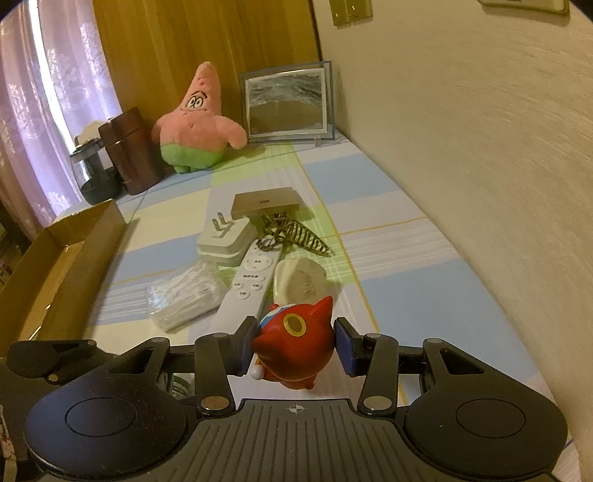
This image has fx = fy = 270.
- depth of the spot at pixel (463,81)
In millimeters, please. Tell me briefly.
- Depth: 174mm.
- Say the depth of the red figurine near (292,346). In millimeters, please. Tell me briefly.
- 118mm from the camera.
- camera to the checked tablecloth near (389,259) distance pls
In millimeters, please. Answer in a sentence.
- I'd say 277mm.
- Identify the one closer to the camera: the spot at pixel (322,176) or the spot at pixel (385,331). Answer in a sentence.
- The nearer one is the spot at pixel (385,331).
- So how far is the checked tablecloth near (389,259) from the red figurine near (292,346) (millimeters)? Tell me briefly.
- About 191mm, straight-line.
